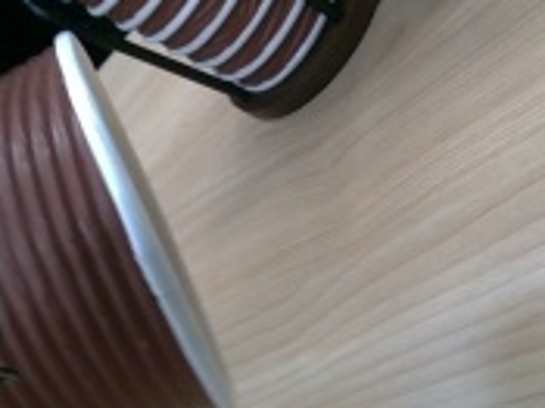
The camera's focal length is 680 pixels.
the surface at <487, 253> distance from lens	20.4 centimetres
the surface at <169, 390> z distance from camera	13.4 centimetres
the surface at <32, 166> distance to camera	12.1 centimetres
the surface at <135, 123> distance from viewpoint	51.5 centimetres
